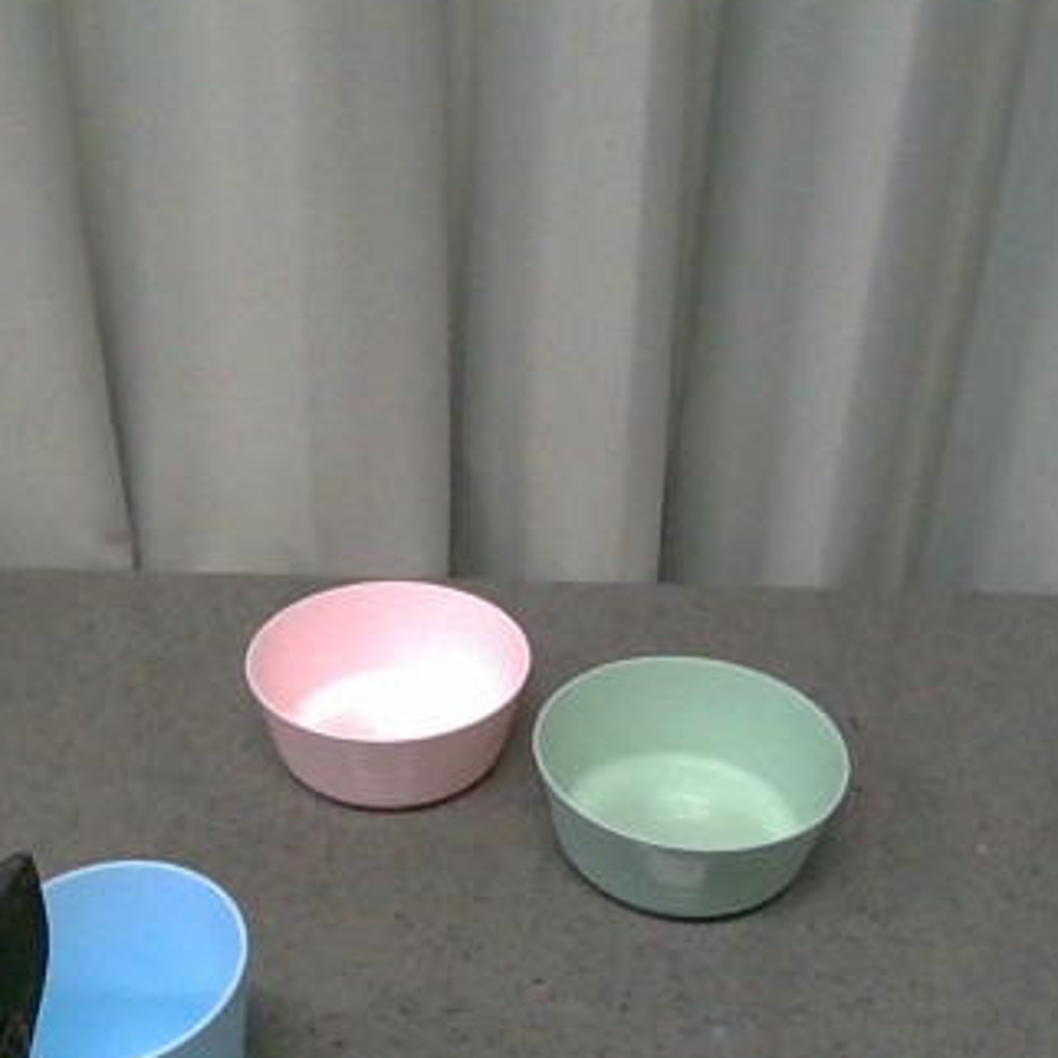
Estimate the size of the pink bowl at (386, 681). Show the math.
True size ≈ 11.3 cm
Edge pixels: (254, 694), (517, 694)
Size in pixels = 517 − 254 = 263 px
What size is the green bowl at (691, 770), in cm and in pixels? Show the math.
True size ≈ 11.6 cm
Edge pixels: (547, 786), (846, 786)
Size in pixels = 846 − 547 = 299 px
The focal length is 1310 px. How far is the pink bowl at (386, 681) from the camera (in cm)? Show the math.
Depth = focal length × true size / size in pixels = 1310 × 11.3 / 263 = 56.3 cm
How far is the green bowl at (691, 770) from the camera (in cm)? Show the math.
Depth = focal length × true size / size in pixels = 1310 × 11.6 / 299 = 50.8 cm
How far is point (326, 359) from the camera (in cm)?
64.0
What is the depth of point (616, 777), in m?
0.545
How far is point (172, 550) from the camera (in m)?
0.722
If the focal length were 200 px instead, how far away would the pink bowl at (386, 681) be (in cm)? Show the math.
Depth = focal length × true size / size in pixels = 200 × 11.3 / 263 = 8.6 cm
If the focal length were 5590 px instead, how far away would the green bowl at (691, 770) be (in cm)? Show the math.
Depth = focal length × true size / size in pixels = 5590 × 11.6 / 299 = 216.9 cm
